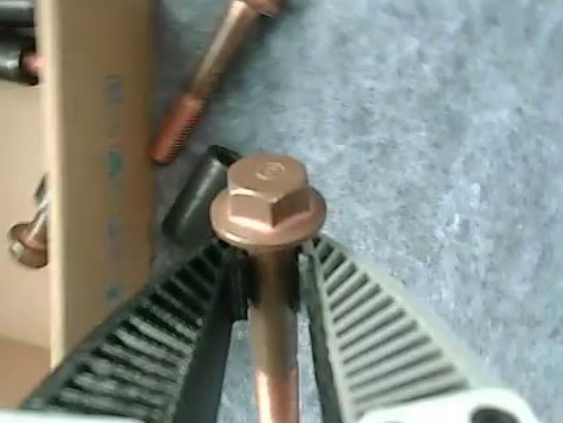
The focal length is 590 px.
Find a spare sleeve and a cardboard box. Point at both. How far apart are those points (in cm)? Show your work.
Spare sleeve: pixel (195, 193), depth: about 19.6 cm
Cardboard box: pixel (87, 141), depth: about 17.7 cm
Difference in the image plane: about 3.3 cm
Depth difference = 19.6 - 17.7 = 1.9 cm
Distance = sqrt(difference in the image plane^2 + depth difference^2) = sqrt(3.3^2 + 1.9^2) = 3.8 cm
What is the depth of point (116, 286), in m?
0.201
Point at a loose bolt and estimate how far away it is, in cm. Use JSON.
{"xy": [215, 62], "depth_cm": 19.2}
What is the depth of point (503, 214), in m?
0.180
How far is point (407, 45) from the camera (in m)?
0.180
